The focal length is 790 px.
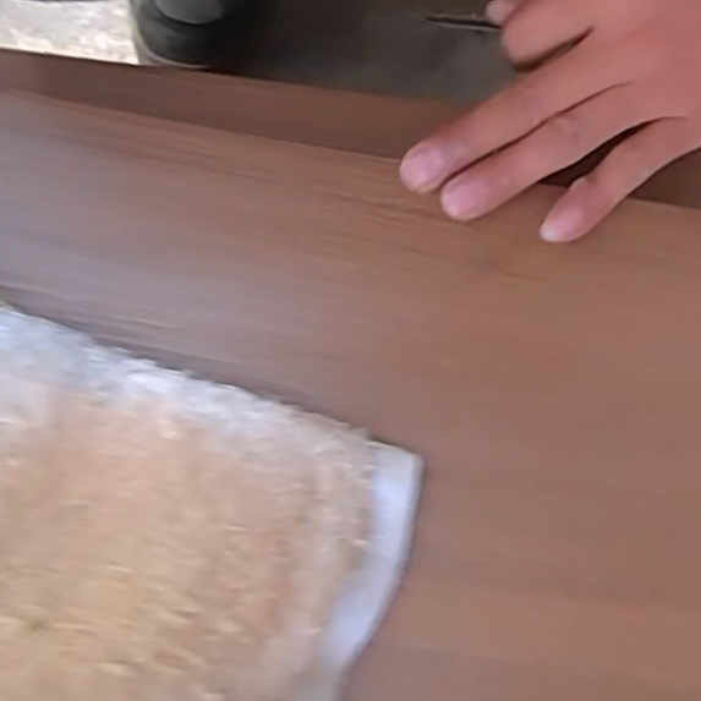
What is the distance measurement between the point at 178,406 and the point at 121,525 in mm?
40

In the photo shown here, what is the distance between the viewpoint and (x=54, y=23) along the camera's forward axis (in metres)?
0.561

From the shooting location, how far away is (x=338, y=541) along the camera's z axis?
0.249 meters

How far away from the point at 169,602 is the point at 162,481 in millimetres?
34

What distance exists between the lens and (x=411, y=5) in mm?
582

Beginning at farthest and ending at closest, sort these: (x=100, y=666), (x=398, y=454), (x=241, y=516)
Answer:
(x=398, y=454) → (x=241, y=516) → (x=100, y=666)

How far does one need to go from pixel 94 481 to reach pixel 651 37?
0.778 feet

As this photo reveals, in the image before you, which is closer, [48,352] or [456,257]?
[48,352]

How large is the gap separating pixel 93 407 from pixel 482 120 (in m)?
0.167

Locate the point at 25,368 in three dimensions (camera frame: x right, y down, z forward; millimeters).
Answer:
(-97, 4, 241)

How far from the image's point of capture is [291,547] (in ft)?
0.793

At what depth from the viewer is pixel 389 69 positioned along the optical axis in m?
0.562

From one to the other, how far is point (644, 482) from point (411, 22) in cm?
41.1

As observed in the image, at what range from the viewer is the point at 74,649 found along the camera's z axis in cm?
21.3

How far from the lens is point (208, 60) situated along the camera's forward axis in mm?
526

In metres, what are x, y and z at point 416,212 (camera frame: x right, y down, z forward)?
(0.026, -0.054, 0.297)

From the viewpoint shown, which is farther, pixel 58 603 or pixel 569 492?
pixel 569 492

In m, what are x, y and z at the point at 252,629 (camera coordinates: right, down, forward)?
(-0.027, 0.075, 0.230)

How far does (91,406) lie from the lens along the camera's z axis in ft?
0.812

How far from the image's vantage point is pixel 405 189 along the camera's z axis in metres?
0.297

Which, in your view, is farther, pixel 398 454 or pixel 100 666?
pixel 398 454

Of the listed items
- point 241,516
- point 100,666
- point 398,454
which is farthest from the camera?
point 398,454

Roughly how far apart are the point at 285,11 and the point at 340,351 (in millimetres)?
363
